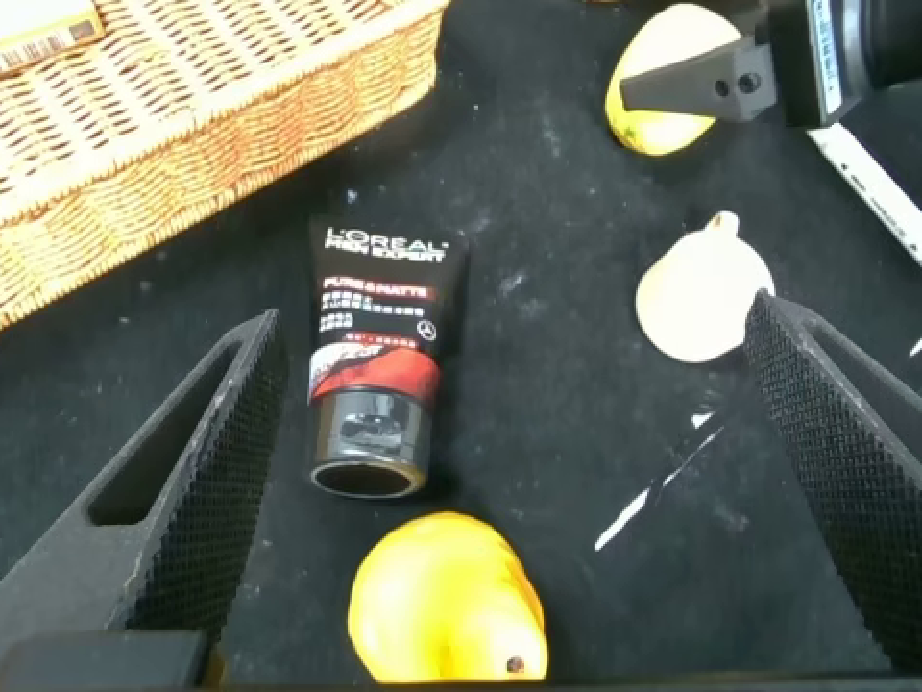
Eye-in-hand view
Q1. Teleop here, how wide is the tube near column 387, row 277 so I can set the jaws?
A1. 2.0 inches

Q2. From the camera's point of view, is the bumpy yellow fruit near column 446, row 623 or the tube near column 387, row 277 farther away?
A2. the tube

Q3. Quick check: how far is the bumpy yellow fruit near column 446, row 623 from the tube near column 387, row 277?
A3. 5.7 inches

